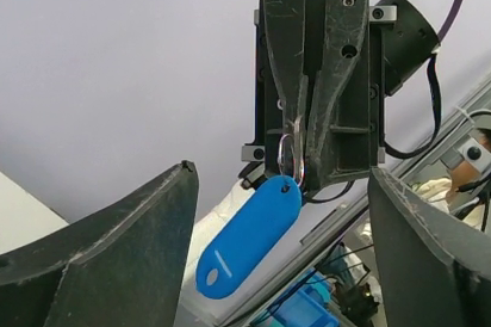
**Determine the length of the blue tag. [m] A rough figure will do.**
0.05 meters

